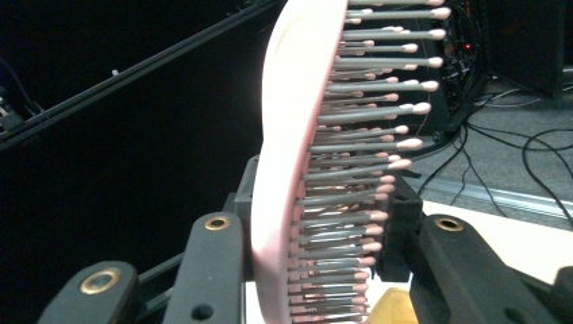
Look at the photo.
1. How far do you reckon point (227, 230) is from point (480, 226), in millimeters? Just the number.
443
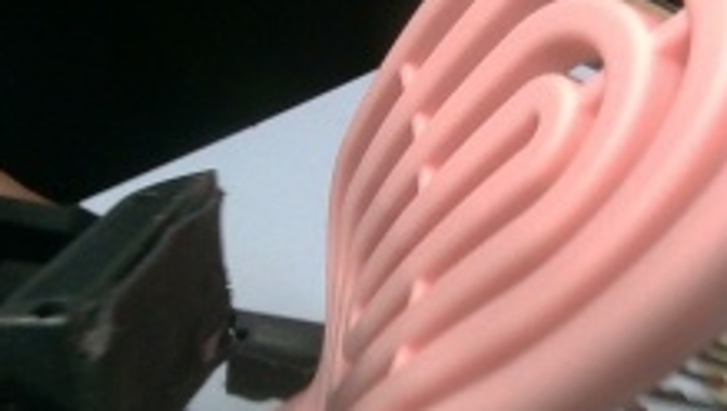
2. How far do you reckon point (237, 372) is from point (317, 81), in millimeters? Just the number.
1184
